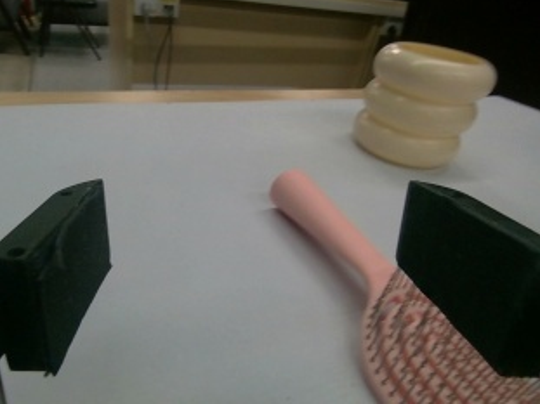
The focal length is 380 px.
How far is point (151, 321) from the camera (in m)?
0.18
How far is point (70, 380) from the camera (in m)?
0.16
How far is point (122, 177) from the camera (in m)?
0.29
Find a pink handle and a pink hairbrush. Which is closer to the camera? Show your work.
Pink handle: at (301, 200), depth ≈ 25.7 cm
Pink hairbrush: at (426, 366), depth ≈ 17.0 cm
Comparison: 17.0 < 25.7
Closer: pink hairbrush
